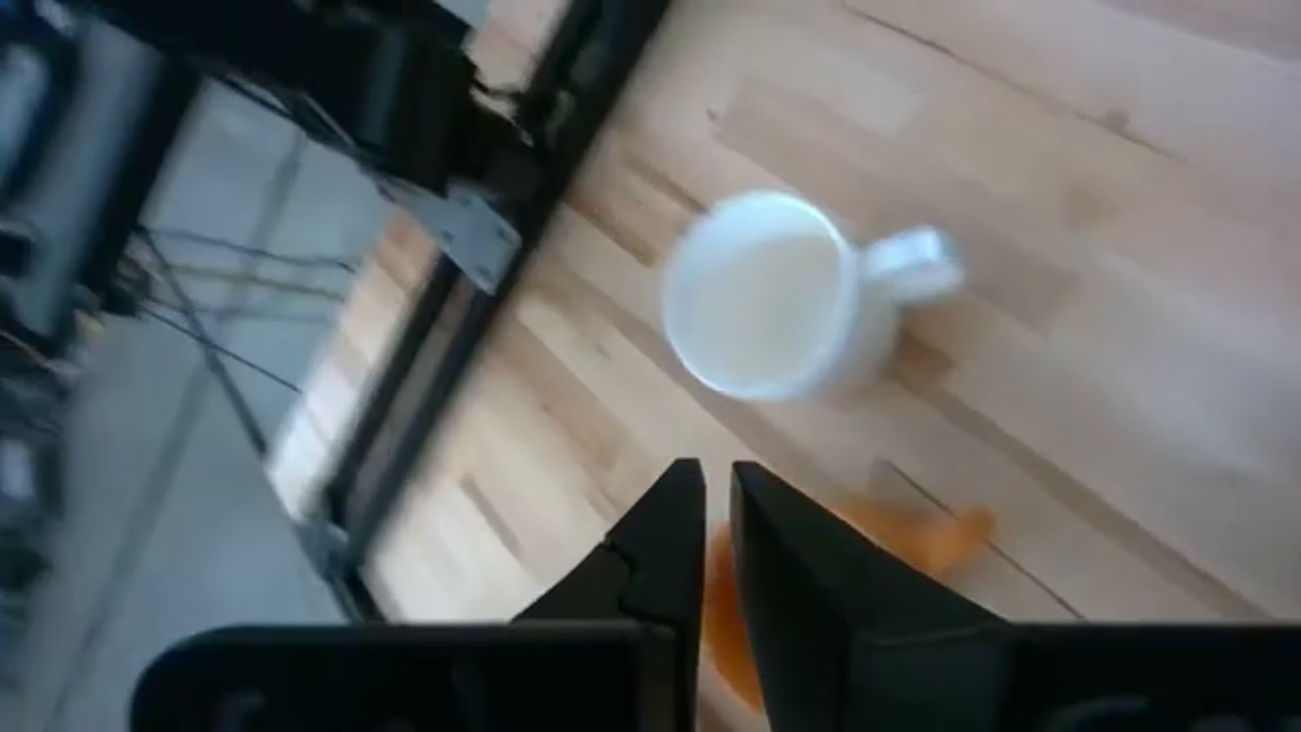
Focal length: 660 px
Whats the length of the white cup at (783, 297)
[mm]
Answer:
I'd guess 110 mm.
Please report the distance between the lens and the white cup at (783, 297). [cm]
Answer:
About 27.3 cm.
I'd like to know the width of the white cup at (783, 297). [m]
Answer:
Approximately 0.073 m.
